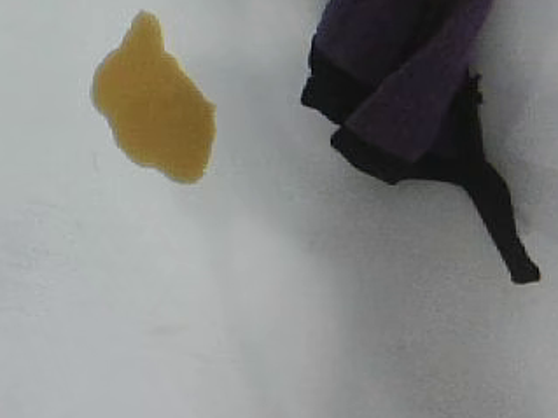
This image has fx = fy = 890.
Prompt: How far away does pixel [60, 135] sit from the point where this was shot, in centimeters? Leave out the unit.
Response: 39.9

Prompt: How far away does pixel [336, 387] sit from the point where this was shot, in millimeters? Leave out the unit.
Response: 326

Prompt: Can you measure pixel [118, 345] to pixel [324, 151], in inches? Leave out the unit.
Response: 5.3

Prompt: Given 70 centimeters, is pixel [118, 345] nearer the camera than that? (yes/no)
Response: Yes

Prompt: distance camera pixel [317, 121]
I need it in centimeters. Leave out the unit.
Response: 32.4

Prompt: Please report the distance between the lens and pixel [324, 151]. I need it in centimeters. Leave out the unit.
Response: 32.4

